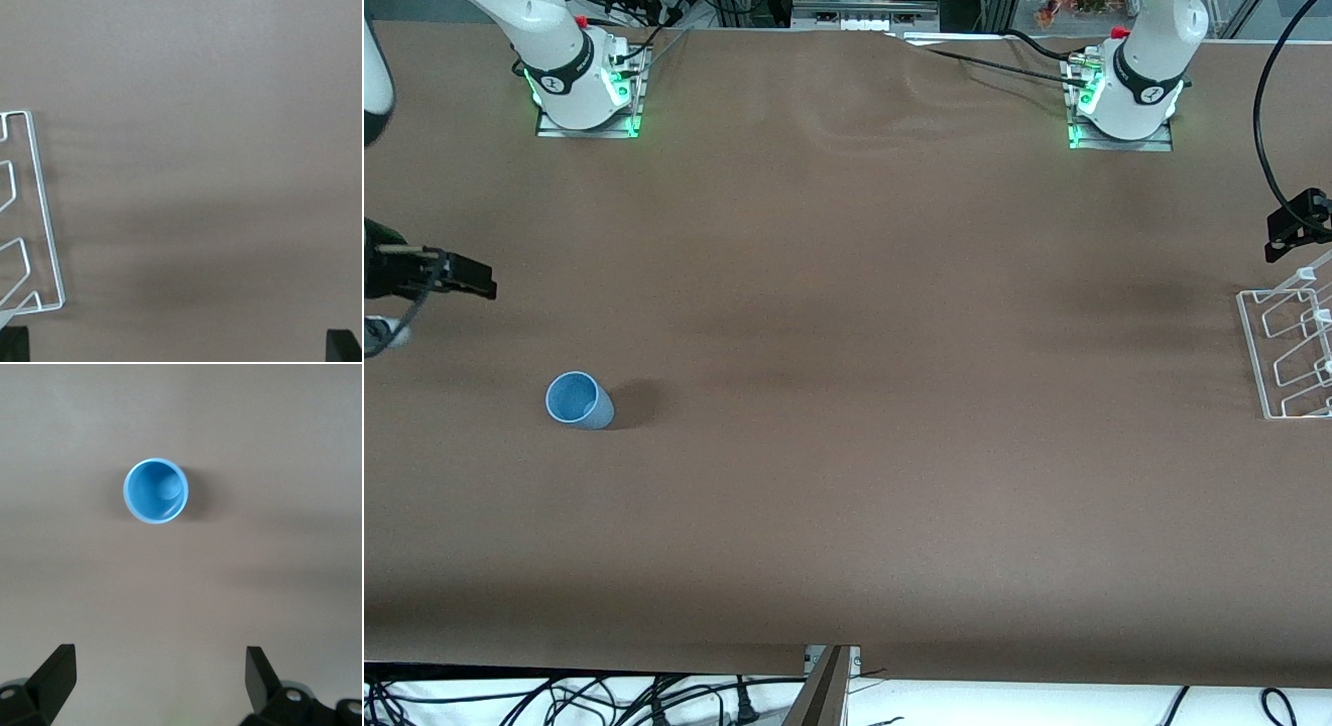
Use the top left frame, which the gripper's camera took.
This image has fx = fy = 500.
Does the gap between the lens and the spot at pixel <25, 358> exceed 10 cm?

yes

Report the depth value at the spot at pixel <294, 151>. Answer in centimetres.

roughly 54.7 cm

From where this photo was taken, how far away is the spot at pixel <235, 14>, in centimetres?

roughly 52.2 cm

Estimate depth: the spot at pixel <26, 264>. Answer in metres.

roughly 0.590 m

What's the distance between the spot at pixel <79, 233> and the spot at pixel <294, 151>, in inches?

roughly 10.2 in

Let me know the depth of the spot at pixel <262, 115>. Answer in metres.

roughly 0.541 m

